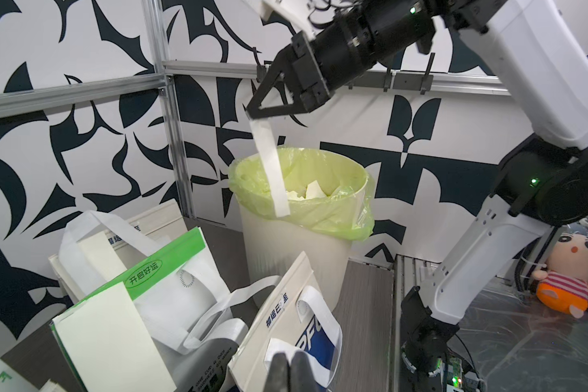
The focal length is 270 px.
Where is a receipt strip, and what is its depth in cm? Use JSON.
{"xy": [270, 166], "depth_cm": 37.8}
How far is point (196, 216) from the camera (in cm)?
102.3
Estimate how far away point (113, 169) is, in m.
0.719
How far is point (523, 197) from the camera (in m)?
0.324
